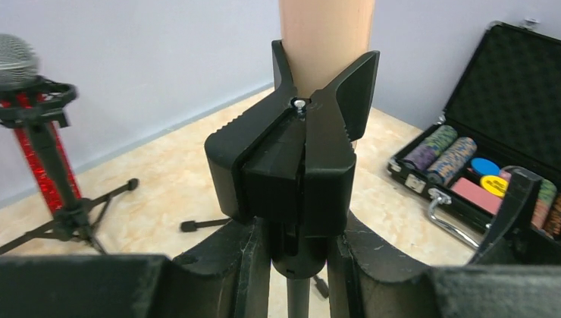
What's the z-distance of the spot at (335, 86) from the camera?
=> about 10.8 cm
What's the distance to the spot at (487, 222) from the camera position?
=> about 47.1 cm
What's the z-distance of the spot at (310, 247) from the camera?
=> about 11.4 cm
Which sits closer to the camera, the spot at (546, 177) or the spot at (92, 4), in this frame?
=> the spot at (92, 4)
